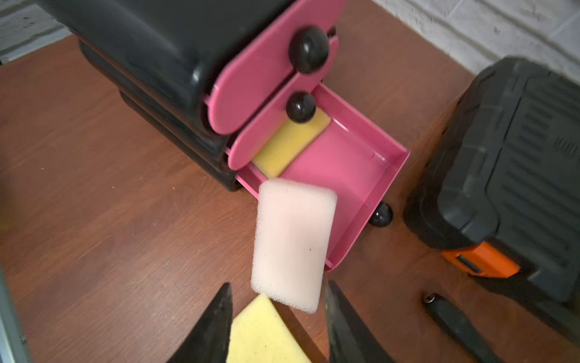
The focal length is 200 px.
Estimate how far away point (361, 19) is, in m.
0.41
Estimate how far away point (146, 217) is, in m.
0.26
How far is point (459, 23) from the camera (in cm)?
34.3
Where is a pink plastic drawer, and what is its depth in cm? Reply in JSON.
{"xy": [353, 160], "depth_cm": 28.2}
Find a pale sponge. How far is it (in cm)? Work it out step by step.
Pixel: (297, 207)
Edges: (255, 238), (326, 251)
Size in the image = sqrt((326 - 255)**2 + (251 - 238)**2) = 72 px
True size ~ 6.5 cm
Distance from the camera = focal length * true size / size in the image = 200 * 6.5 / 72 = 18.1 cm
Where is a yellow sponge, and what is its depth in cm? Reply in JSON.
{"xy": [294, 135], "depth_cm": 27.1}
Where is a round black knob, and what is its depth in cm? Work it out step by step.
Pixel: (309, 52)
Edges: (289, 56), (329, 44)
Size in the image = sqrt((329 - 289)**2 + (56 - 44)**2) = 42 px
True size ~ 3.0 cm
Distance from the camera = focal length * true size / size in the image = 200 * 3.0 / 42 = 14.3 cm
